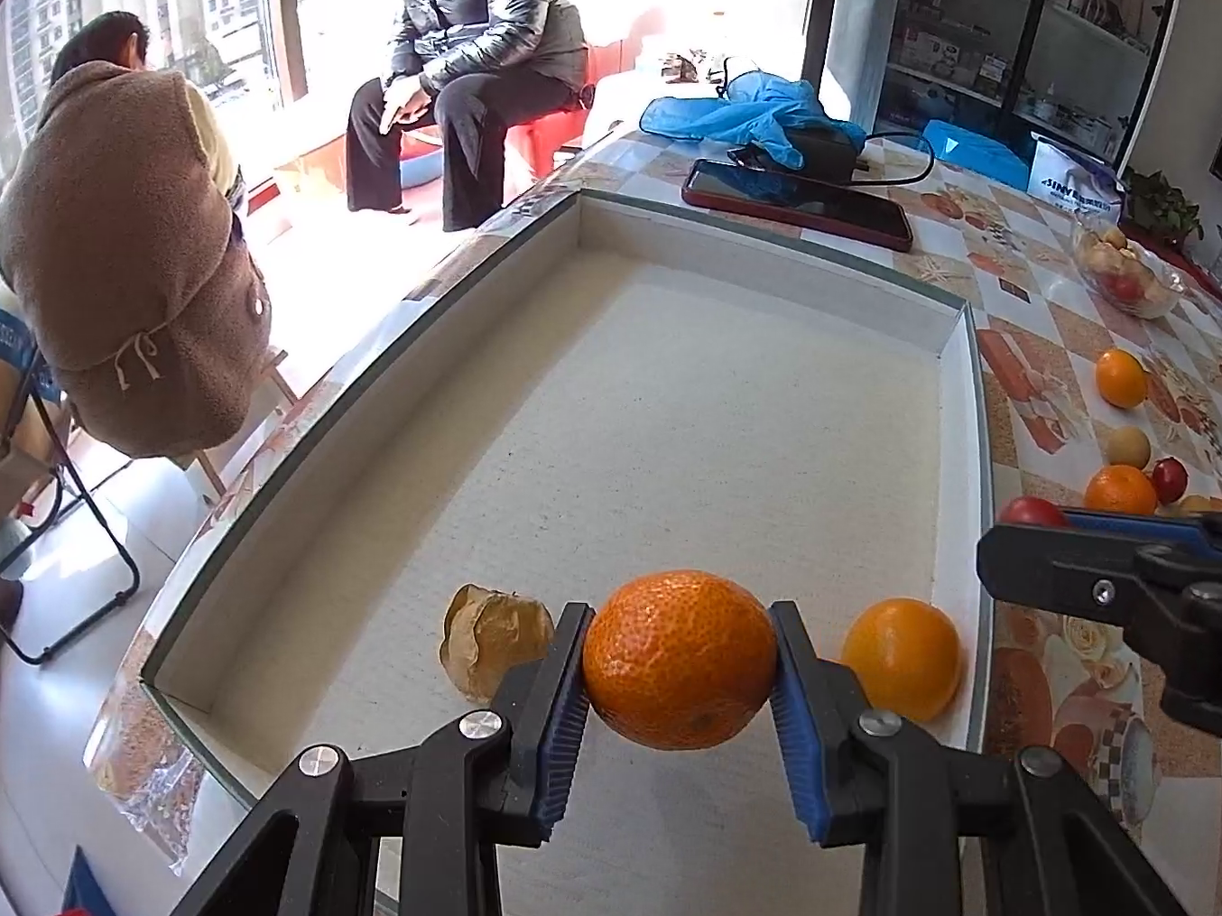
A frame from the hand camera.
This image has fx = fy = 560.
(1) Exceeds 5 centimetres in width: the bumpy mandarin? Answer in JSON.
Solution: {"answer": false}
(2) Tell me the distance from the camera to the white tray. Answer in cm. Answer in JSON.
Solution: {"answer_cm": 20.1}
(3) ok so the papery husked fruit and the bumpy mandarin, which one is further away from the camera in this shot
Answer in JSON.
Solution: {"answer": "papery husked fruit"}
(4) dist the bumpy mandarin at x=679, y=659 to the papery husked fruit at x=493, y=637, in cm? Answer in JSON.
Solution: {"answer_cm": 5.6}
